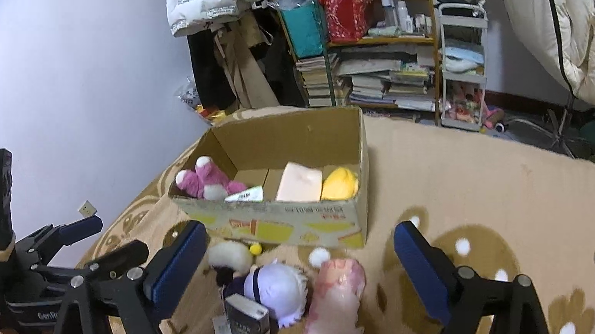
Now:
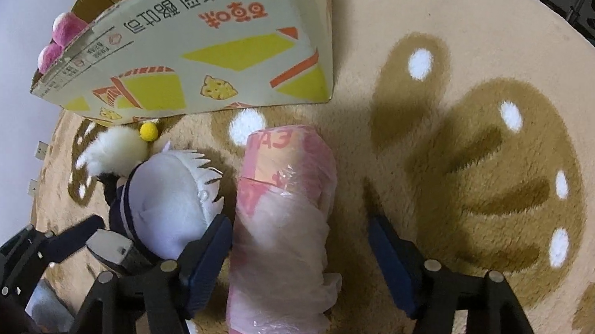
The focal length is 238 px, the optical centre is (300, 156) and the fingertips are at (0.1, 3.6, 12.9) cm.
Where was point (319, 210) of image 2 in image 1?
[356, 296]
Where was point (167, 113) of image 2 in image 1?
[267, 241]
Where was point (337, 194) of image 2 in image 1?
[364, 290]
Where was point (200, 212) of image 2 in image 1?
[298, 294]
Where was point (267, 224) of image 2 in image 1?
[331, 300]
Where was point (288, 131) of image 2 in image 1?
[344, 261]
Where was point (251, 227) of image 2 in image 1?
[322, 302]
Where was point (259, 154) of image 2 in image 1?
[328, 271]
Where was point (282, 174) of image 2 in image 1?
[340, 279]
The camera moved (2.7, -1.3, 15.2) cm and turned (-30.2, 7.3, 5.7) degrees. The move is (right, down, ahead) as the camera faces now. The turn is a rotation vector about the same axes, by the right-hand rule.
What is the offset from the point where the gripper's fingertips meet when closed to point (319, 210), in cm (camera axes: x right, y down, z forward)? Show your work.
Match in image 1: (356, 296)
Lens distortion: too large to triangulate
Depth ≈ 11.3 cm
Right of the camera = (x - centre x) * depth / focal length = (319 - 300) * 11.3 / 238 = 0.9 cm
Down from the camera = (y - centre y) * depth / focal length = (210 - 156) * 11.3 / 238 = 2.6 cm
Offset = (right, down, depth) - fingertips = (0.9, 2.6, 11.3) - (0.1, 3.6, 12.9) = (0.8, -1.0, -1.6) cm
Is that point where the fingertips would close? maybe
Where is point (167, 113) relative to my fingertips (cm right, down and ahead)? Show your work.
Match in image 1: (267, 241)
Lens distortion: too large to triangulate
Depth ≈ 16.5 cm
Right of the camera ≈ -10.5 cm
Down from the camera ≈ -3.4 cm
Offset = (right, down, depth) - fingertips = (-10.5, -3.4, 16.5) - (0.1, 3.6, 12.9) = (-10.6, -7.0, 3.6) cm
Is that point where the fingertips would close? no
